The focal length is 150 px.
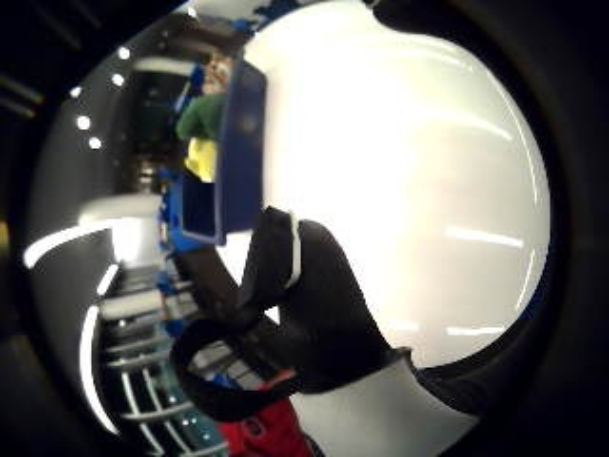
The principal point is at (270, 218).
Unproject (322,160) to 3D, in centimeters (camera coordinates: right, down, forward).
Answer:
(7.1, -8.0, 18.7)

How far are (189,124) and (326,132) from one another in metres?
0.237

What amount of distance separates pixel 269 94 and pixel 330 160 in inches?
7.93

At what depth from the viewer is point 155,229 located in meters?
4.249

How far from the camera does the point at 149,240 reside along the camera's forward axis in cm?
417.3

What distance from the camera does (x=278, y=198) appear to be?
9.46 inches

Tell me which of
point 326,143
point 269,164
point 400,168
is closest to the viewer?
point 400,168

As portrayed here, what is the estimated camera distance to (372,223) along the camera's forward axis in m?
0.151

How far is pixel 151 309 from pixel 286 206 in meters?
3.848

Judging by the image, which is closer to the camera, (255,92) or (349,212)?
(349,212)

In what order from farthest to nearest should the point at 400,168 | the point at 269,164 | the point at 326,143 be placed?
the point at 269,164
the point at 326,143
the point at 400,168

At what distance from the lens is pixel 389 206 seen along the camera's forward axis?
0.136 metres

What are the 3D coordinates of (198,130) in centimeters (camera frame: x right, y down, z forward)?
(-13.5, -16.8, 23.3)

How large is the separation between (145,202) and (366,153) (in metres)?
4.240

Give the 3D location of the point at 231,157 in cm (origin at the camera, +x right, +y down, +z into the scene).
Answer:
(-5.9, -9.3, 20.5)

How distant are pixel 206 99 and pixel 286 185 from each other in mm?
215

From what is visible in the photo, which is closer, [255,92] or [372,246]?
[372,246]

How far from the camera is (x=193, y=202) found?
36.0 cm

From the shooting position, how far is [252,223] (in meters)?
0.243

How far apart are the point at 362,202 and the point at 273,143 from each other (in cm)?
17.4

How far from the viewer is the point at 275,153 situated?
238mm

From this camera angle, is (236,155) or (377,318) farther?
(236,155)

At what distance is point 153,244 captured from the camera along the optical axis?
4.269 meters
